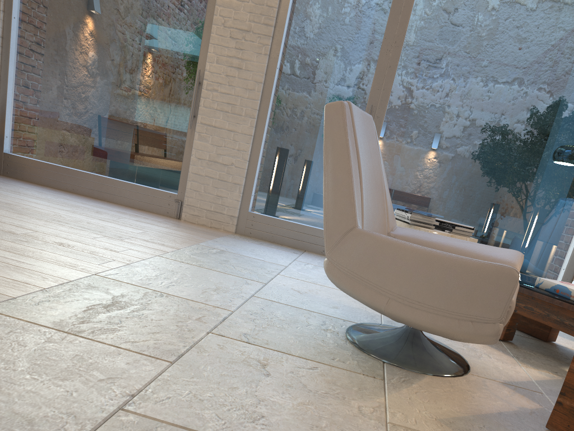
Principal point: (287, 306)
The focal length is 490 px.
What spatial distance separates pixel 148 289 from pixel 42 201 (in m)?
2.28

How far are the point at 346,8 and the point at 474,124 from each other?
56.9 inches

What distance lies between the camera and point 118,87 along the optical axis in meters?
4.57

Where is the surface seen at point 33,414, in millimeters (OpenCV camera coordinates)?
(-589, 251, 1138)

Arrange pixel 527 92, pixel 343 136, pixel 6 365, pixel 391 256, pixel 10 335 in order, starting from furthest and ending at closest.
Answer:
pixel 527 92
pixel 343 136
pixel 391 256
pixel 10 335
pixel 6 365

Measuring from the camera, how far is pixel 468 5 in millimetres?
3933

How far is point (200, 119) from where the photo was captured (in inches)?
174

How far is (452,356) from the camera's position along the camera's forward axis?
2209mm

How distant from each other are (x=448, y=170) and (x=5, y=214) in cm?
345

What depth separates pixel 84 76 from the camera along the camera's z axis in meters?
4.60

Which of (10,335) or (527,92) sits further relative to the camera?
(527,92)

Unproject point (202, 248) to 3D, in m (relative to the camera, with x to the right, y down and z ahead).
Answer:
(-0.62, -0.42, 3.55)

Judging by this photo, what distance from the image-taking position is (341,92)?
4.24 metres

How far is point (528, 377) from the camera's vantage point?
226cm

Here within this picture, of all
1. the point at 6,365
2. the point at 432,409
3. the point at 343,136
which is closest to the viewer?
the point at 6,365

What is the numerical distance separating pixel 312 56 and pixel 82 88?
2.20 metres

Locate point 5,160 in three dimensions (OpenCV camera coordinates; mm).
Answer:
(-2801, -1452, 4868)

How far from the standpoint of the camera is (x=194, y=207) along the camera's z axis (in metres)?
4.60

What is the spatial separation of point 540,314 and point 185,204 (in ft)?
10.5

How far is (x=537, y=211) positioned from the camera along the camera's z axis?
4.18 metres

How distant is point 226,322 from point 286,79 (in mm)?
3047

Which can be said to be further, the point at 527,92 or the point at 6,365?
the point at 527,92

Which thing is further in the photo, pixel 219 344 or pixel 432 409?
pixel 219 344
